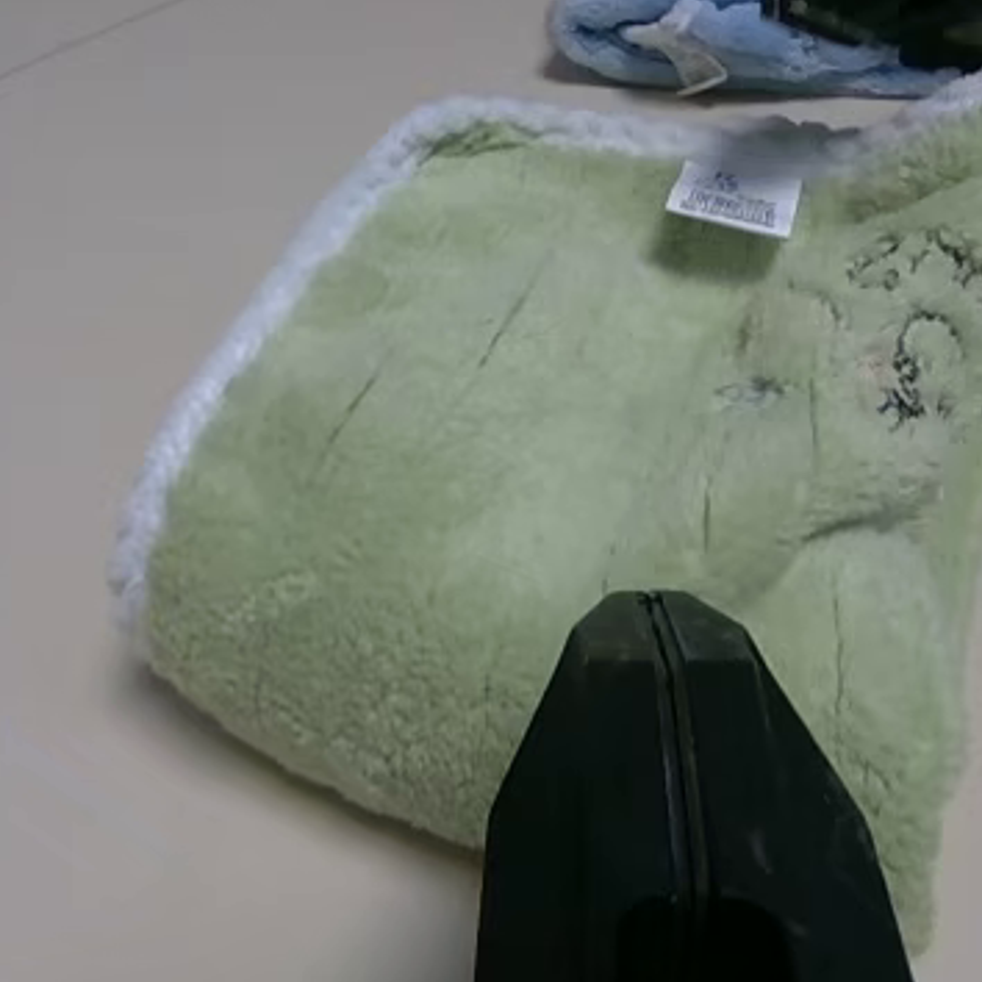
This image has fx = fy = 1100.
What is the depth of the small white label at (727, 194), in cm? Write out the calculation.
Actual span ≈ 2.5 cm
Edge pixels: (674, 184), (794, 208)
Span in the image = √((794 − 674)² + (208 − 184)²) = 122 px
Depth = focal length × actual span / span in the image = 1100 × 2.5 / 122 = 22.5 cm
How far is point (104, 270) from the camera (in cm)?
31.7
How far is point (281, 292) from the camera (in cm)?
19.8
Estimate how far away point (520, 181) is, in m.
0.23
